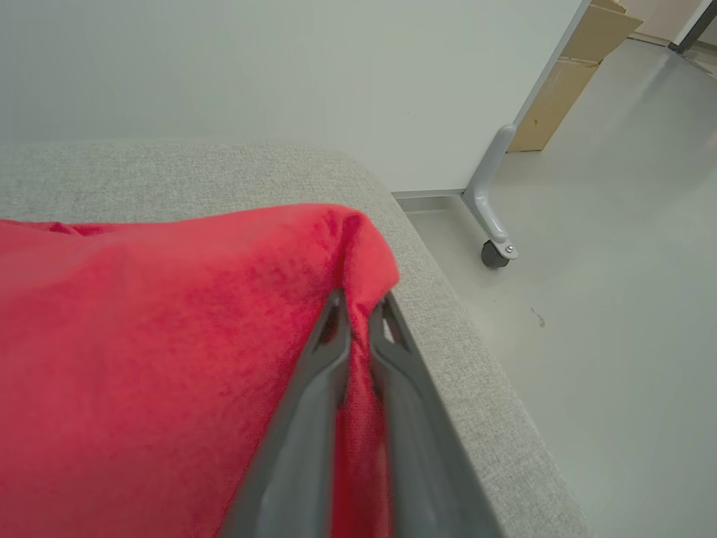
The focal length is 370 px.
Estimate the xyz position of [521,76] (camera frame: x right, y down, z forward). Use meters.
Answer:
(0.301, -0.355, 0.683)

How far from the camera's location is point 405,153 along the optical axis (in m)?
0.741

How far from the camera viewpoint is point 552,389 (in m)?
0.665

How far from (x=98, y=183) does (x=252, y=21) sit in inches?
13.94

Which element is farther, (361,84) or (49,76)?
(361,84)

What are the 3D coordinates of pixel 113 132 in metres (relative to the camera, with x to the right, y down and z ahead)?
(-0.346, -0.193, 0.503)

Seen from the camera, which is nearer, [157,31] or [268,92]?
[157,31]

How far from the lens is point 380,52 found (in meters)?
0.562

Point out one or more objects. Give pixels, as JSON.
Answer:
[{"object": "cardboard box", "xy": [572, 66]}, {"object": "wheeled partition leg", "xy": [493, 223]}, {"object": "red garment", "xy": [92, 359]}]

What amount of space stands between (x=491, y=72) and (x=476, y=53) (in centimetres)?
5.8

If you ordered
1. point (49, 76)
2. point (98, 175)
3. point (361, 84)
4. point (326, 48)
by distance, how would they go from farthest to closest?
point (361, 84) → point (326, 48) → point (49, 76) → point (98, 175)

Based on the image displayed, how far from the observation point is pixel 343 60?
549 millimetres

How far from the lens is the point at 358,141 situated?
67.8 centimetres

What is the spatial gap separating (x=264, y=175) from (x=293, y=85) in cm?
34.0

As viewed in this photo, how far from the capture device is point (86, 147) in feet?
0.836

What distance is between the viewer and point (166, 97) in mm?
497

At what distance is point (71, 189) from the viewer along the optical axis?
22.2 cm

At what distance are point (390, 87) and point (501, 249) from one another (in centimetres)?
41.5
